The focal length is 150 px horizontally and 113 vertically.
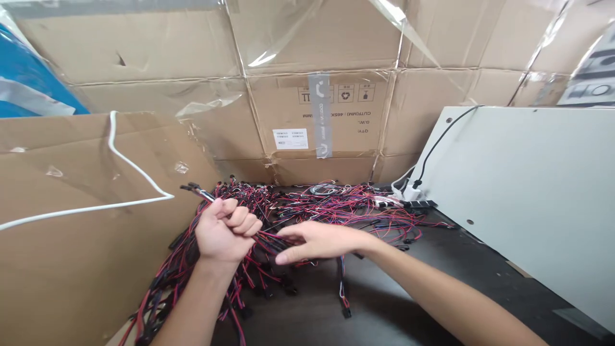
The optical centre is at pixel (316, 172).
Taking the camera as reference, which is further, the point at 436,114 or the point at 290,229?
the point at 436,114

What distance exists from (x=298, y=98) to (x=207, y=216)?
15.42 inches

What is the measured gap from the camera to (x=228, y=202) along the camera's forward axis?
9.11 inches

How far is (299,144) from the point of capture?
1.519 feet

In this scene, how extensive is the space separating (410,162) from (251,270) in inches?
23.36

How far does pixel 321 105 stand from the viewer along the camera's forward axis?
395mm

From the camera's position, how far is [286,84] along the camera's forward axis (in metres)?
0.37

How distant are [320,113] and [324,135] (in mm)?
77

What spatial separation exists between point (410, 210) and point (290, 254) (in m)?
0.40

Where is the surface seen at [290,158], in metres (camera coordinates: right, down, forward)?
(-0.087, -0.061, 0.506)

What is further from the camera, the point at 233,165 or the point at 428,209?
the point at 233,165

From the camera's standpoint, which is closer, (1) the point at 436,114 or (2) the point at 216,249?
(2) the point at 216,249

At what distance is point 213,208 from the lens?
215 millimetres

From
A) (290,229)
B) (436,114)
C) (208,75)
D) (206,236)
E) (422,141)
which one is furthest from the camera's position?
(422,141)

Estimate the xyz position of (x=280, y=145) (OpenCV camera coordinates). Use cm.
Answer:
(-11.0, -11.2, 47.0)

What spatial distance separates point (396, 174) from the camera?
0.55 m

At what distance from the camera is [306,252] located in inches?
7.97

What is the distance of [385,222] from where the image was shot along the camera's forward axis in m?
0.42

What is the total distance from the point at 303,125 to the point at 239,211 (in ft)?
1.11

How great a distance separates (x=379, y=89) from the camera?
37.1cm

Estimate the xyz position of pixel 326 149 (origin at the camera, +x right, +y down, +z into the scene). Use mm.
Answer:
(32, -97, 474)

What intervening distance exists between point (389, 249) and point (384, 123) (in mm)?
397

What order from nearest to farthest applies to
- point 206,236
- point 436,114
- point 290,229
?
point 206,236 → point 290,229 → point 436,114
